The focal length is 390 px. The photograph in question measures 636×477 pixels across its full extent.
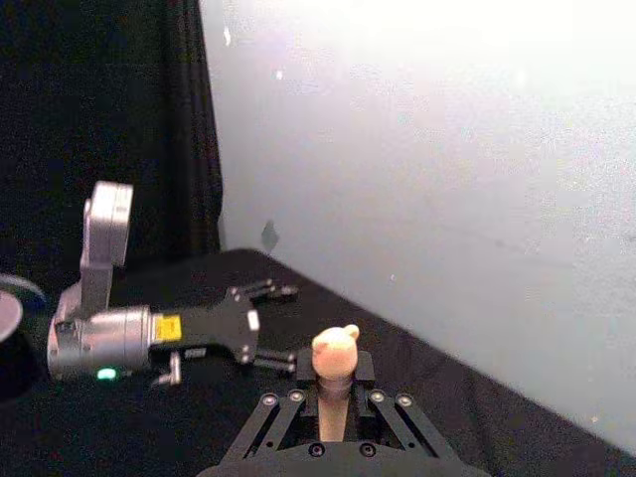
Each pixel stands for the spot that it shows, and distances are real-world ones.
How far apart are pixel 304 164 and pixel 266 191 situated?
0.15 m

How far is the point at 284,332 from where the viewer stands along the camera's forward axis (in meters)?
0.60

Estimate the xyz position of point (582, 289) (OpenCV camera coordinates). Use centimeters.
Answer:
(28.0, 5.3, 40.5)

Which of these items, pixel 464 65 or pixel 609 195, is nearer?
pixel 609 195

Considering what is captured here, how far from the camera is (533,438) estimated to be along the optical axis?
411 millimetres

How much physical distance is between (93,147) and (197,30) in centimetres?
34.2

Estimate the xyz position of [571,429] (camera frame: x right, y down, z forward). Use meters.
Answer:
(0.279, 0.208, 0.422)

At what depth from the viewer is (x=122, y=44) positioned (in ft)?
2.64

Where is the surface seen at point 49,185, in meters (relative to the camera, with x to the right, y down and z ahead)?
(-0.546, -0.110, 0.795)

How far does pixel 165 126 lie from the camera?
898 mm

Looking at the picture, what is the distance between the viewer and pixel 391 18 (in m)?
0.51

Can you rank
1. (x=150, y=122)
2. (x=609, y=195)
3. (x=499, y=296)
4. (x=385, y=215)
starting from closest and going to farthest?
(x=609, y=195) < (x=499, y=296) < (x=385, y=215) < (x=150, y=122)

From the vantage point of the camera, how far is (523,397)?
18.44 inches

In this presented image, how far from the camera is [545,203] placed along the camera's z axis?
41.6 centimetres

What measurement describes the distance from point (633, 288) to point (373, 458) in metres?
0.40

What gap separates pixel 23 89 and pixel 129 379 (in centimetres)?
61.0

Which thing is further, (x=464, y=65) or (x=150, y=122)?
(x=150, y=122)

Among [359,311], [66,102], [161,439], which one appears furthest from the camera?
[66,102]

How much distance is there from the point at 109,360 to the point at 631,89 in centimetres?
50.7

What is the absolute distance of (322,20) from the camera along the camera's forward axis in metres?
0.60

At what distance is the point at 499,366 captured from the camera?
0.50m

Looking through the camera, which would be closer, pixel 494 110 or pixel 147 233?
pixel 494 110

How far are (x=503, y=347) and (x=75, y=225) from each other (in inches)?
33.53
